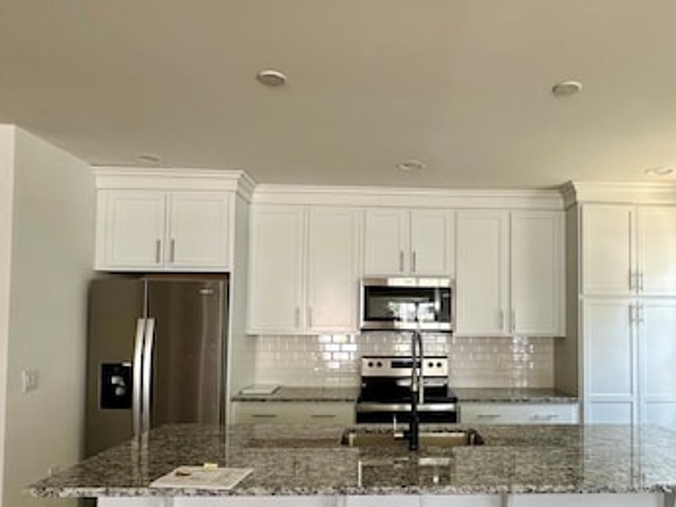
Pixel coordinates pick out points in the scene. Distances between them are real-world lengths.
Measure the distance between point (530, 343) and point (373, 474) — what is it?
2.89m

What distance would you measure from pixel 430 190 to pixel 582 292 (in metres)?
1.37

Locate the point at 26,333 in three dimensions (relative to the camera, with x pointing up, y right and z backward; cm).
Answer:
(-47, -170, -331)

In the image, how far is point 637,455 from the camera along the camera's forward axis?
6.59 ft

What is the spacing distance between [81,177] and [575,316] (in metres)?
3.53

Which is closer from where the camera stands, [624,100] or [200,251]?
[624,100]

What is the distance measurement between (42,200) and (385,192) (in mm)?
2212

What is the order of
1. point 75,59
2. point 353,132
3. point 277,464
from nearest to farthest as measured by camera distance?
point 277,464 → point 75,59 → point 353,132

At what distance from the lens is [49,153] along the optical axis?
361 cm

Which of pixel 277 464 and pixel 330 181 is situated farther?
pixel 330 181

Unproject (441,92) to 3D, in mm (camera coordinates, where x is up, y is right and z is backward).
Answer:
(711, 484, -2527)

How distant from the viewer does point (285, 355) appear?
14.8 ft

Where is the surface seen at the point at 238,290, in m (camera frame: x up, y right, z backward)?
(-0.29, -0.68, -4.06)

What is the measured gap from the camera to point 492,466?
1904 millimetres

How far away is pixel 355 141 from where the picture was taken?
10.6ft

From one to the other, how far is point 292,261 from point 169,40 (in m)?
2.27

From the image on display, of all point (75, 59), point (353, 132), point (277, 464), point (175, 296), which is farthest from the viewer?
point (175, 296)

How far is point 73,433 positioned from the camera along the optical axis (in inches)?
147

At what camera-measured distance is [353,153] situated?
11.4 ft

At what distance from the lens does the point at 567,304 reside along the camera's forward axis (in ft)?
13.2

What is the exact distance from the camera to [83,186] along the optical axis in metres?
3.98

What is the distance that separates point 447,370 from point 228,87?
8.74 feet
